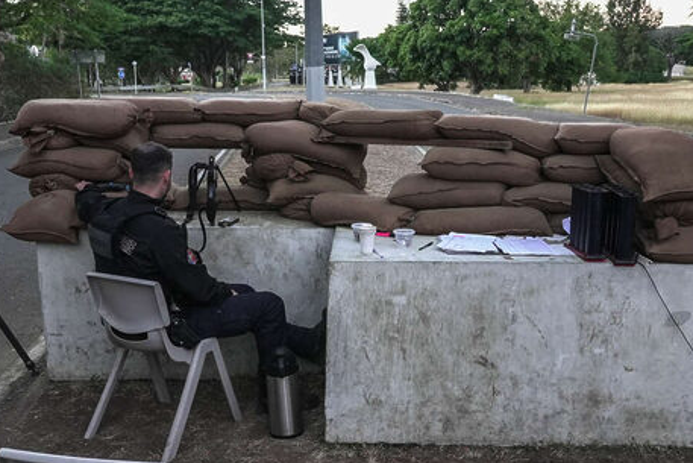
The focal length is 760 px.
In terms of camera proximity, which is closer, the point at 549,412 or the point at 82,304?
the point at 549,412

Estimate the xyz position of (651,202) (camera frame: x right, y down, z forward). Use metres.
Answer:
(1.64, -0.15, 4.09)

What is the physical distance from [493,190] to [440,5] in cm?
5685

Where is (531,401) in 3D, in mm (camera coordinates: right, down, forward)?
(996, 915, 4050)

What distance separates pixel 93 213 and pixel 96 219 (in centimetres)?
48

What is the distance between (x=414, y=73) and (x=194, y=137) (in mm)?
58750

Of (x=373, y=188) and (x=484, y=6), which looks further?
(x=484, y=6)

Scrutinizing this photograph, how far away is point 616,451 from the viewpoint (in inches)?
159

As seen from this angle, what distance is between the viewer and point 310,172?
4.92 meters

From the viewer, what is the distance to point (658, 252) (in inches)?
155

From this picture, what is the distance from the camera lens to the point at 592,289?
13.0 feet

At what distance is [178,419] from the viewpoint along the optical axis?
3801 mm

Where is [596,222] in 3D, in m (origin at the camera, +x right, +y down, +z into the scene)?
(1.31, -0.05, 3.98)

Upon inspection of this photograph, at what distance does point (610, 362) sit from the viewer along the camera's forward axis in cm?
402

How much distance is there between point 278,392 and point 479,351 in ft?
3.63

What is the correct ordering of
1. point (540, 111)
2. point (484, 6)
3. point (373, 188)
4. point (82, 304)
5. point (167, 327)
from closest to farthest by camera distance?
point (167, 327) → point (82, 304) → point (373, 188) → point (540, 111) → point (484, 6)

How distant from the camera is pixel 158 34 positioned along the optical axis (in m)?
61.1

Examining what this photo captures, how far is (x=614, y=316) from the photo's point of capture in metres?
3.98

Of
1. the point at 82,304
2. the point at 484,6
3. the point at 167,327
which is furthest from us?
the point at 484,6

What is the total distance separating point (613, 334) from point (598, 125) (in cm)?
135

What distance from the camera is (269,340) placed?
415 cm

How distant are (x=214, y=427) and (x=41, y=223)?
5.35 ft

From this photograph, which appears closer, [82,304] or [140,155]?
[140,155]
